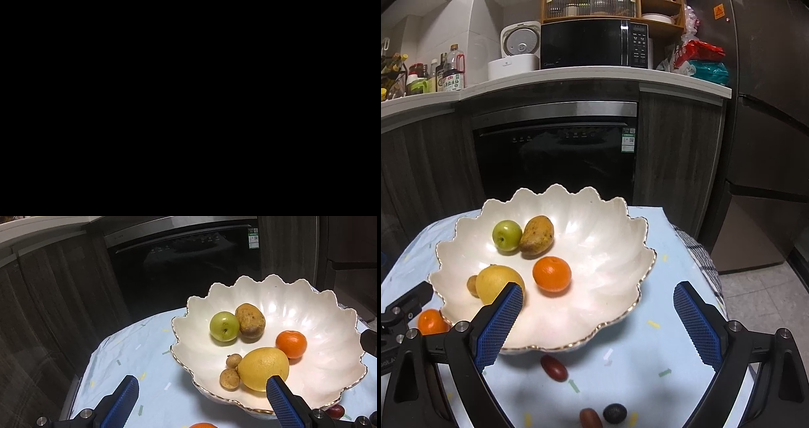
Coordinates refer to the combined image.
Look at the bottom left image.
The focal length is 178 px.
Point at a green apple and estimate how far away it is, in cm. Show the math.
Position in the image: (224, 325)
Opposite edges: (224, 311), (224, 342)
Apparent size = 342 - 311 = 31 px
Physical size ≈ 4.8 cm
Depth = focal length * physical size / apparent size = 178 * 4.8 / 31 = 27.6 cm
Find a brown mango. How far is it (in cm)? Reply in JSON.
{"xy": [250, 320], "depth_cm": 27.7}
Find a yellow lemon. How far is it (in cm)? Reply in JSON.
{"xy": [263, 368], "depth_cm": 18.2}
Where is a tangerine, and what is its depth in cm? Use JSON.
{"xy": [291, 344], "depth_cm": 21.9}
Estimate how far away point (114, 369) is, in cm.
28.0
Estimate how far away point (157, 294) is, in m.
0.71
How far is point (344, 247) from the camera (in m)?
0.57
